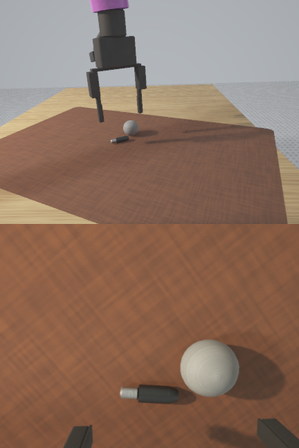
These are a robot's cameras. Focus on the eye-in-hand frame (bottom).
For this image, determine the depth of the ball at (x=209, y=368). Tell me briefly. About 15.7 cm from the camera.
Tell me how far into the scene the plug at (x=151, y=394) sits, measured from the camera. Tell me briefly. Approximately 18.4 cm.
Please tell me the depth of the point at (x=5, y=290) as seen from the camera. Tell me briefly. The point at (x=5, y=290) sits about 17.8 cm away.
Give me the depth of the point at (x=10, y=404). Tell me briefly. 19.3 cm or so.
